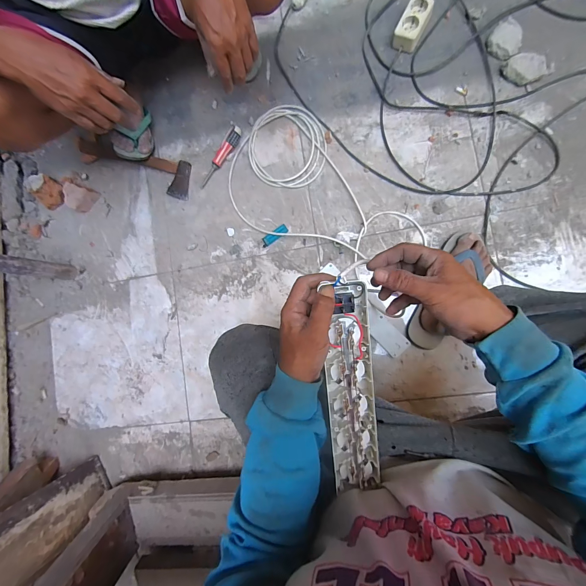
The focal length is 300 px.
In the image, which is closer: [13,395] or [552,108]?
[552,108]

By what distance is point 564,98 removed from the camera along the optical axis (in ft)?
2.202

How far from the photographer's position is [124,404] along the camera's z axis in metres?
0.799

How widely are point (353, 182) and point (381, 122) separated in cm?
16.6

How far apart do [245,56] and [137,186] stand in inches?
19.46

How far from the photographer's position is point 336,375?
355mm

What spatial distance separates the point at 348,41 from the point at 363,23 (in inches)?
2.12

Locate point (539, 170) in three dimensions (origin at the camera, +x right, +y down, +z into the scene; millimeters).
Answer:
(557, -276, 670)

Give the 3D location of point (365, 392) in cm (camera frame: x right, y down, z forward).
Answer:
(9.1, 12.5, 37.2)

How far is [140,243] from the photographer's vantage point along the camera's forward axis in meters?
0.815

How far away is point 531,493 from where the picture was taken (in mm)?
359

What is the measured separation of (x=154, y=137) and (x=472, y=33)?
0.841 m

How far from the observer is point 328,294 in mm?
329

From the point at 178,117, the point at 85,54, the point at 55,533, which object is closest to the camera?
the point at 85,54

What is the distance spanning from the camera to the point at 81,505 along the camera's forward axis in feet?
2.363

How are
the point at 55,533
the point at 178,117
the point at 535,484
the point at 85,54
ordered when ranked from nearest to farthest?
the point at 535,484, the point at 85,54, the point at 55,533, the point at 178,117

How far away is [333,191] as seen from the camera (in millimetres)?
743

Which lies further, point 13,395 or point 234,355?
point 13,395

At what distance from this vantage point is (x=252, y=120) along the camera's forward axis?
784 millimetres

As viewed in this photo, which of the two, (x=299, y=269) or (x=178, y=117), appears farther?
(x=178, y=117)

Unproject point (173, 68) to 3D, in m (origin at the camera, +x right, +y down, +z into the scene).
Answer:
(-0.328, -0.619, 0.816)

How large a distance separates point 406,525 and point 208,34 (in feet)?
2.267

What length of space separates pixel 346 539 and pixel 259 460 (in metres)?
0.117
